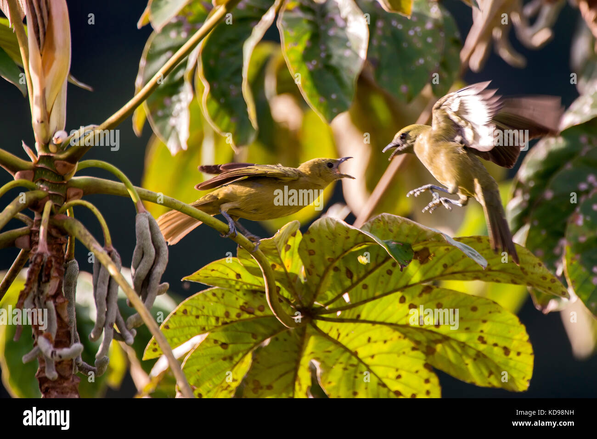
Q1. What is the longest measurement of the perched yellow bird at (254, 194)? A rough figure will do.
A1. Approximately 20 cm.

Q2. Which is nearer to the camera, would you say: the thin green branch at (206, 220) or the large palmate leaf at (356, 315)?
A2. The thin green branch is nearer the lens.

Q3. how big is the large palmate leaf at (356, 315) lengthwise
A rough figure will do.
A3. My estimate is 36 cm.

